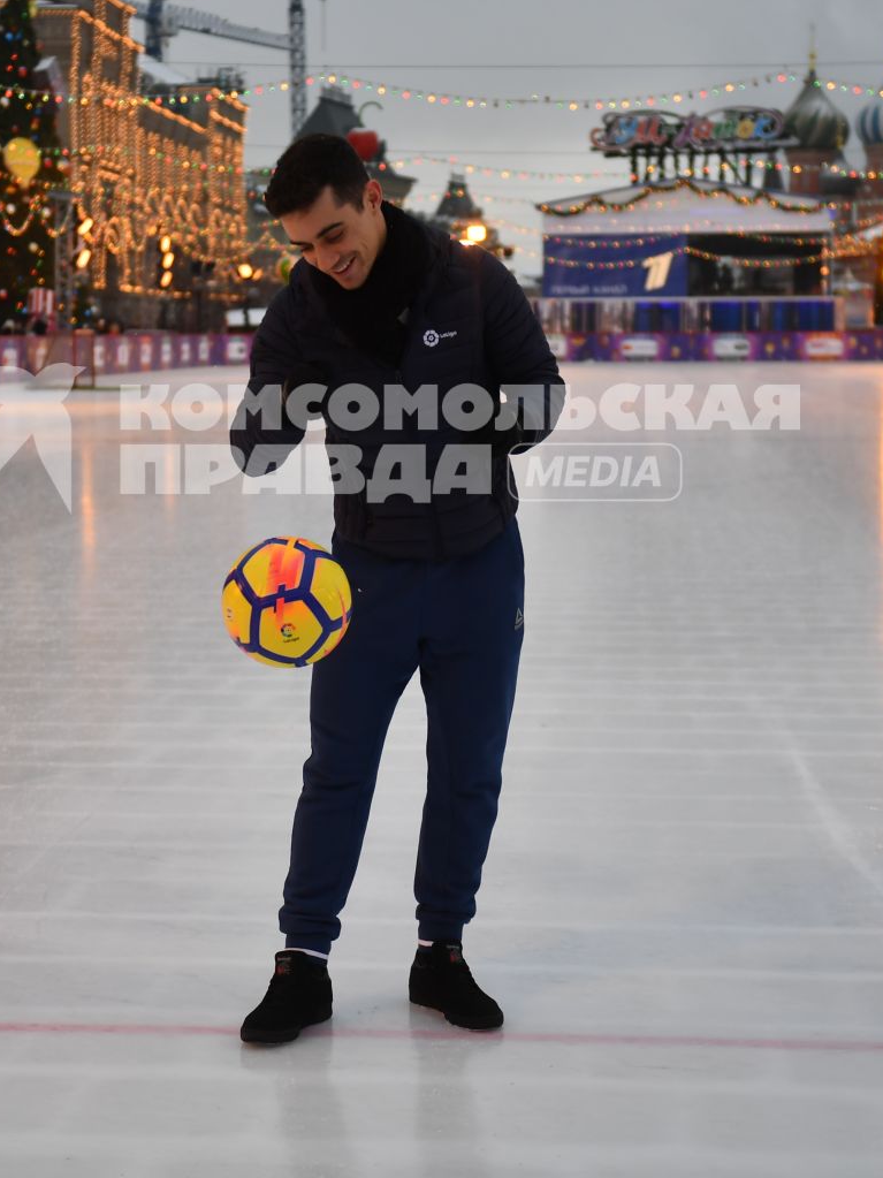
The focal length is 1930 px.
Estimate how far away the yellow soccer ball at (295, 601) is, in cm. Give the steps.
Endpoints: (221, 601), (352, 601)
Physical size ≈ 25.0 cm
Apparent size = 352 − 221 = 131 px
Distance from the camera = focal length × physical size / apparent size = 1930 × 25.0 / 131 = 368.3 cm
